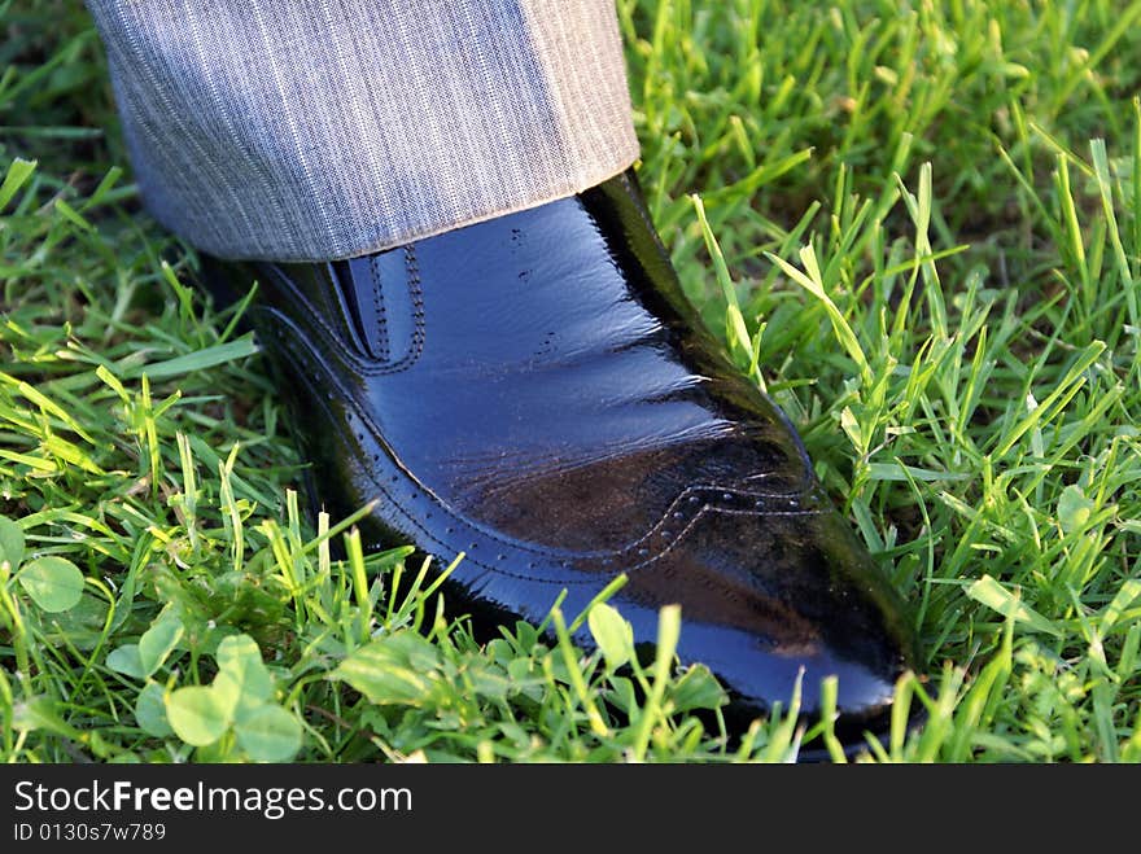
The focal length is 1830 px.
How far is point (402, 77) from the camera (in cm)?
45.9
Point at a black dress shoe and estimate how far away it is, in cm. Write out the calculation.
Pixel: (577, 443)
Edges: (219, 267), (909, 661)
Apparent size = √((909 − 219)² + (661 − 267)²) = 795 px
True size ≈ 20.0 cm
Depth = focal length × true size / apparent size = 1830 × 20.0 / 795 = 46.0 cm
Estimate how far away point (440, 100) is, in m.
0.462
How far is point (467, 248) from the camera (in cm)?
47.1
